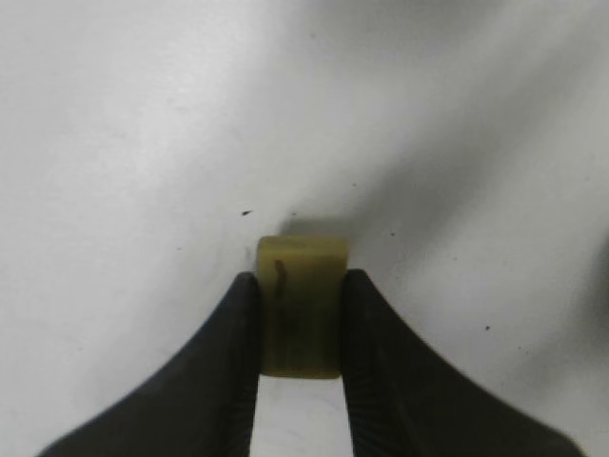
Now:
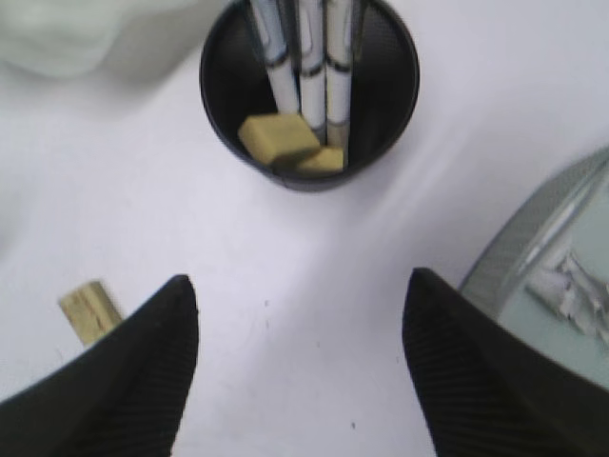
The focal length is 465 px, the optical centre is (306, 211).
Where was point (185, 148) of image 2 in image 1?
out of view
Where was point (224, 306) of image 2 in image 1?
[158, 208]
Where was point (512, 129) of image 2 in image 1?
out of view
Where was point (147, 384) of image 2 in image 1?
on the gripper
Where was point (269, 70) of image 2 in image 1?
out of view
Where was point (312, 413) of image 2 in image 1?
[320, 397]
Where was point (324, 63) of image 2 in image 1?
out of view
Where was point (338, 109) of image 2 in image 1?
out of view
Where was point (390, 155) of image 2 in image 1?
out of view
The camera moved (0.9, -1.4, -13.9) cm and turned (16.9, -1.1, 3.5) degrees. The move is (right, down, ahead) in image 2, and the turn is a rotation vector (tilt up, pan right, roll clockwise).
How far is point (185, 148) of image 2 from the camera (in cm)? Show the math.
Same point in image 1: out of view, so can't triangulate
Estimated depth ≈ 26.8 cm
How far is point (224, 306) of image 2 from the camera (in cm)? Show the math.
Same point in image 1: (158, 208)
Lens distortion: small
Without the rotation = (158, 208) rotated by (-16.9, 1.1, -3.5) degrees = (166, 358)
Disparity in x = 166 - 224 = -58 px
Pixels from centre = 166 - 306 = -140 px
Depth = (focal length · move right - pixels from centre · move ahead) / disparity = (465 · 0.9 - (-140) · (-13.9)) / (-58) = (418.5 - 1946) / (-58) = -1527.5 / (-58) = 26.3 cm
